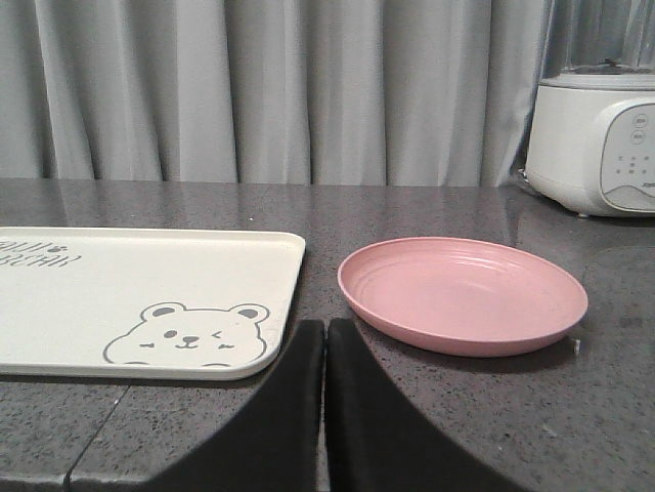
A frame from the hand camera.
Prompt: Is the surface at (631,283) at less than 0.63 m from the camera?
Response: Yes.

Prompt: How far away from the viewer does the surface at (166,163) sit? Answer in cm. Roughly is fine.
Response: Approximately 88 cm.

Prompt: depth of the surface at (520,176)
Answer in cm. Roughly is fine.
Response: Approximately 81 cm.

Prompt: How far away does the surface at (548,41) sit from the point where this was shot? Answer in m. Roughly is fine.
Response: Approximately 0.75 m.

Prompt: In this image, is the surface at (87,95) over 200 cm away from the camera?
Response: No.

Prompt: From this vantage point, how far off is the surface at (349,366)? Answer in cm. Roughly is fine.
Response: Approximately 9 cm.

